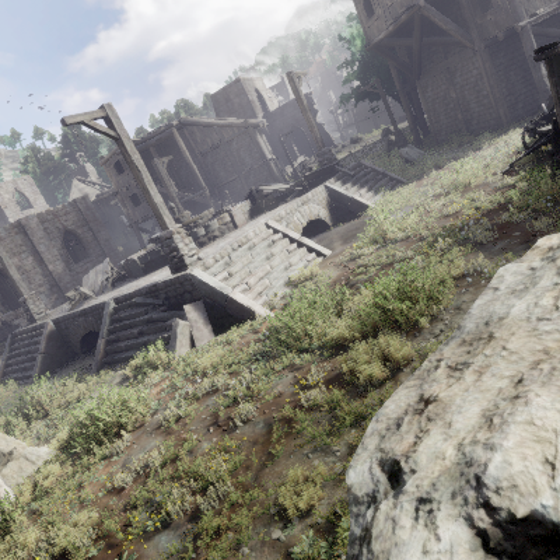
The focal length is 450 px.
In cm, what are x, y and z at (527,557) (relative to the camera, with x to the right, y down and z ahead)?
(69, 77, 128)

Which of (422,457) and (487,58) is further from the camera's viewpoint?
(487,58)

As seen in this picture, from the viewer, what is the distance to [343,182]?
59.8 ft

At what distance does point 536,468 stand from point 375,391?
4.42 m

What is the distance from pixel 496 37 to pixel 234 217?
1445 centimetres

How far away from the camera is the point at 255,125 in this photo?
3490 cm

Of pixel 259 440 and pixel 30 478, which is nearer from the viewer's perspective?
pixel 259 440

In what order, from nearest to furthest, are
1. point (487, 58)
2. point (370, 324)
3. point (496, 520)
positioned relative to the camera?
1. point (496, 520)
2. point (370, 324)
3. point (487, 58)

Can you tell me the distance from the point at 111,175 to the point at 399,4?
2491cm

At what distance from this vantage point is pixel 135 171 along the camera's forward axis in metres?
11.9

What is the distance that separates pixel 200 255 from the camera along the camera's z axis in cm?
1252

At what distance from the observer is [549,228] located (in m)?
7.91

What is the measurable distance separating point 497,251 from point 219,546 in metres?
6.60

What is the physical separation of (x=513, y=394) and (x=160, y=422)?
6.81m

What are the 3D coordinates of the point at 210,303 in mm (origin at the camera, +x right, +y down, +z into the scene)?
(-1787, 583, 11385)

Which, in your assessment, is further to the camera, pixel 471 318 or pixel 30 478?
pixel 30 478

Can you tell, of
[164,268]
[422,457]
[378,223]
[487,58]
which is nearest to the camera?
[422,457]

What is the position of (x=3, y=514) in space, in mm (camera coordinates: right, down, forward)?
(-4032, 3406, 6496)

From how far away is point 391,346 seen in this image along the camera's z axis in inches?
241

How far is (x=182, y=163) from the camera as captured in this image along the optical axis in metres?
36.7

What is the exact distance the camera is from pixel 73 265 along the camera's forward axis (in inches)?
1428

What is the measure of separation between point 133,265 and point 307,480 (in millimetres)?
13892

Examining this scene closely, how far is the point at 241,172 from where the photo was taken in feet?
119
